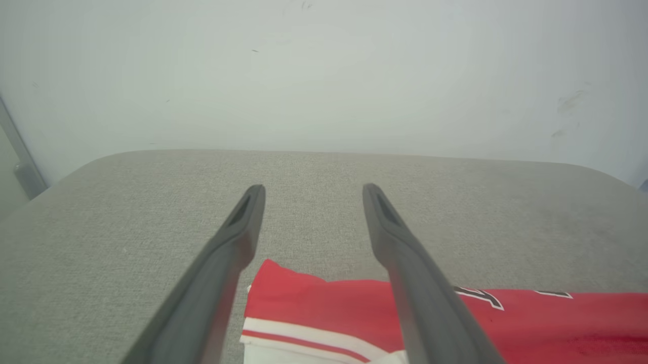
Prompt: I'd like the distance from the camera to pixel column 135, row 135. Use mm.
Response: ~613 mm

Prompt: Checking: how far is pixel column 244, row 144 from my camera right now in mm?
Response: ~642 mm

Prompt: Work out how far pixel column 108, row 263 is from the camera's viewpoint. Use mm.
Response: ~230 mm

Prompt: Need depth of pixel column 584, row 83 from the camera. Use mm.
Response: ~621 mm

